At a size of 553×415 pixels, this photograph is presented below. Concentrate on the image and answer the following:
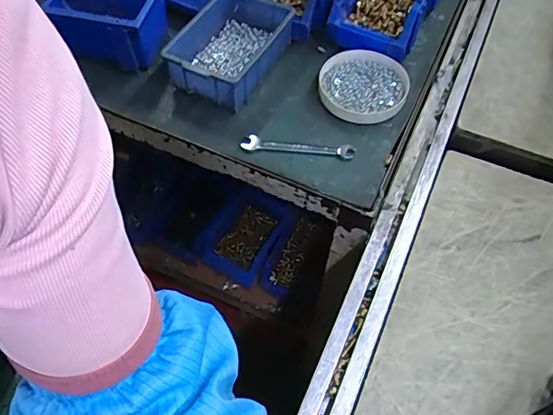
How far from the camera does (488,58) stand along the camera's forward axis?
24.97 inches

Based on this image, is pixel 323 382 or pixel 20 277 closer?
pixel 20 277

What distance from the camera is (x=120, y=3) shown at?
1.884ft

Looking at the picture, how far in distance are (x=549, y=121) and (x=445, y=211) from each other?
200 mm

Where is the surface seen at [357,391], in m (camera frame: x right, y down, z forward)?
(0.070, 0.159, 0.412)

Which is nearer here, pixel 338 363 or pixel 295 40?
pixel 338 363

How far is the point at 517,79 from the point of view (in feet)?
1.986

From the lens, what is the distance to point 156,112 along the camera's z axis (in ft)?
1.814

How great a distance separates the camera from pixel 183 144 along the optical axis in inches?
20.82

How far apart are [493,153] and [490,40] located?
19.2 centimetres

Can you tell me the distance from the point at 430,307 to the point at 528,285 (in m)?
0.099

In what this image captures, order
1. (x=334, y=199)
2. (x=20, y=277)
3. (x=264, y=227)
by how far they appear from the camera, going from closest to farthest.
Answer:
(x=20, y=277), (x=334, y=199), (x=264, y=227)

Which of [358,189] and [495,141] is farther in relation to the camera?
[495,141]

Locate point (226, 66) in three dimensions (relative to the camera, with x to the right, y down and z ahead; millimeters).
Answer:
(-61, -171, 581)

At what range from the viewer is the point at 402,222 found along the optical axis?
1.668 ft

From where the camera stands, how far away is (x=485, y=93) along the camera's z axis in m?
0.593

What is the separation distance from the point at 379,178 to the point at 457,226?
3.70 inches

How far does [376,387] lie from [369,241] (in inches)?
5.58

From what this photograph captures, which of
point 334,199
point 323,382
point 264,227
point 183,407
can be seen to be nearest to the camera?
point 183,407

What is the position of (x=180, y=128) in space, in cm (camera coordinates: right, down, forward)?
(-10.9, -9.0, 54.4)

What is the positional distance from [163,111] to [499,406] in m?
0.452

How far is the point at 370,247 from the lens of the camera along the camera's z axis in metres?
0.483

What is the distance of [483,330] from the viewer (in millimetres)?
438
